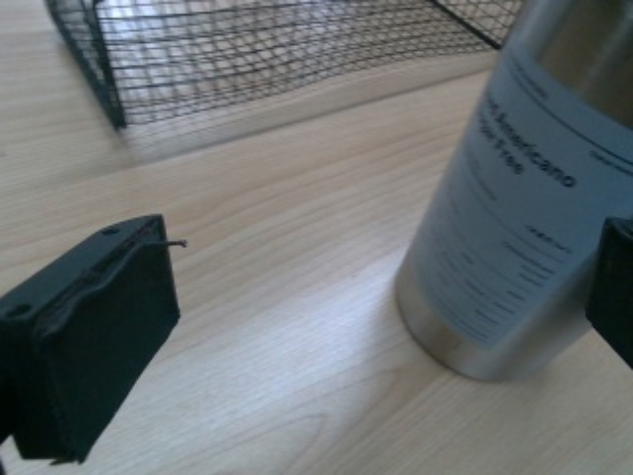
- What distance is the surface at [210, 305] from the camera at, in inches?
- Approx. 7.9 in
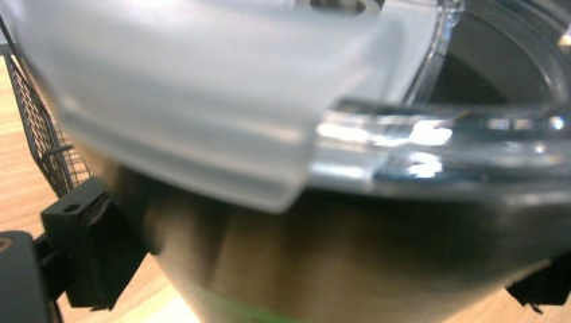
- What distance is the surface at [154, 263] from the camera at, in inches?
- Approx. 8.8 in
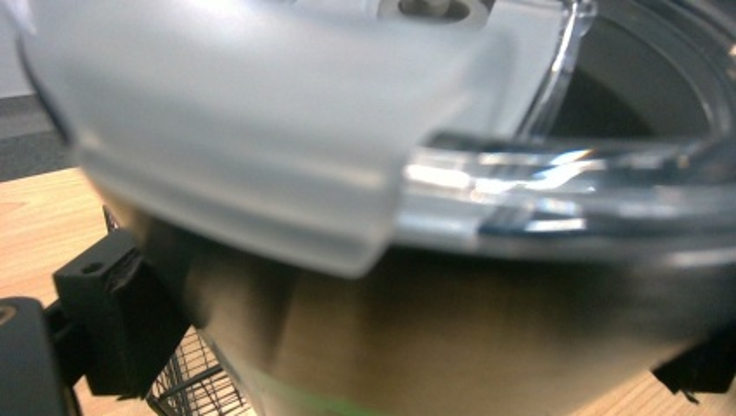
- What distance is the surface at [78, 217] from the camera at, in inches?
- Approx. 13.4 in
